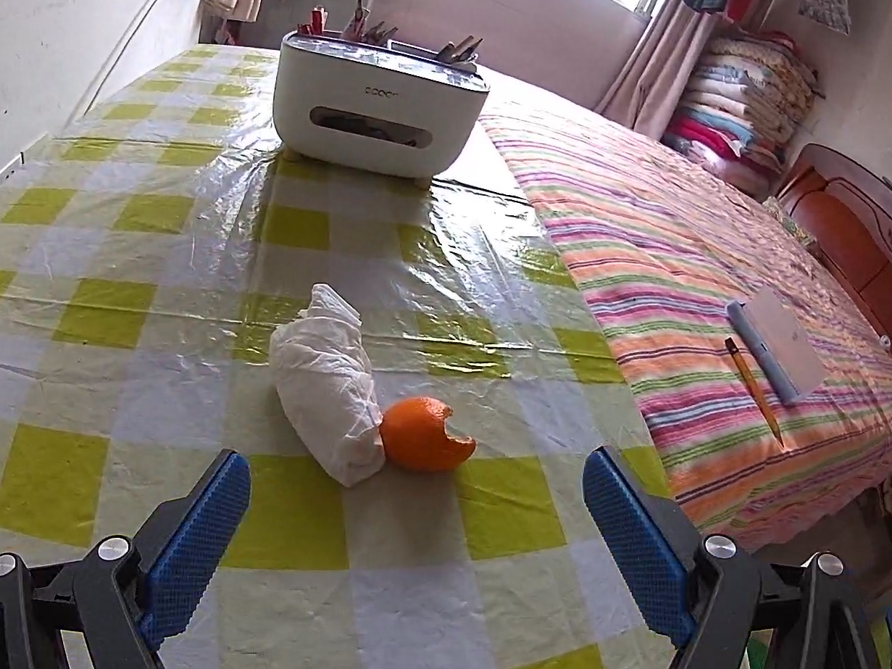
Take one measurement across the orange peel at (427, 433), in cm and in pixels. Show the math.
True size: about 3.7 cm
Edge pixels: (427, 396), (427, 472)
Size in pixels = 472 - 396 = 76 px
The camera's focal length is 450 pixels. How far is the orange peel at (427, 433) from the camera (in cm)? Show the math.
Depth = focal length * true size / size in pixels = 450 * 3.7 / 76 = 21.9 cm
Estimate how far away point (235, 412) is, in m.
0.207
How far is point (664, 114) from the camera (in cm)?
216.2
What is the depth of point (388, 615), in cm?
16.1
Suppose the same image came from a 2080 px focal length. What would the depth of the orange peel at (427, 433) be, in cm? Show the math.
Depth = focal length * true size / size in pixels = 2080 * 3.7 / 76 = 101.3 cm
